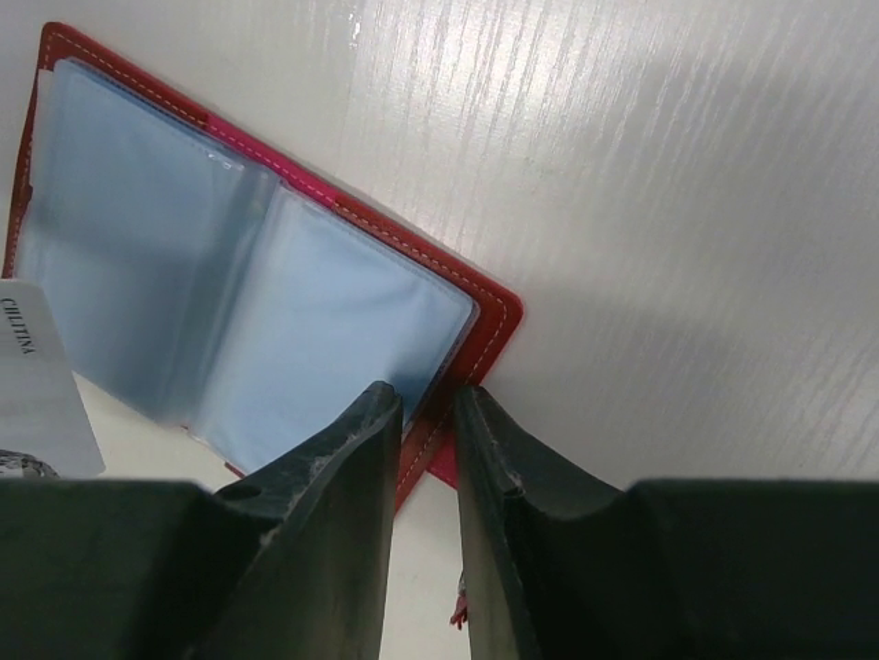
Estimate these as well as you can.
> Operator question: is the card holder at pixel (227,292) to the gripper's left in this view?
yes
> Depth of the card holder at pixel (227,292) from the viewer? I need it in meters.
Maybe 0.161 m.
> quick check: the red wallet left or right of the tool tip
right
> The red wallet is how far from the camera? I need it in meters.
Its depth is about 0.148 m.
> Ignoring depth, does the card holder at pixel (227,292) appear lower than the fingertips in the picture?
No.
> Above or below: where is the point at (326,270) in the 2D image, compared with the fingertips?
In the 2D image, the point at (326,270) is above the fingertips.
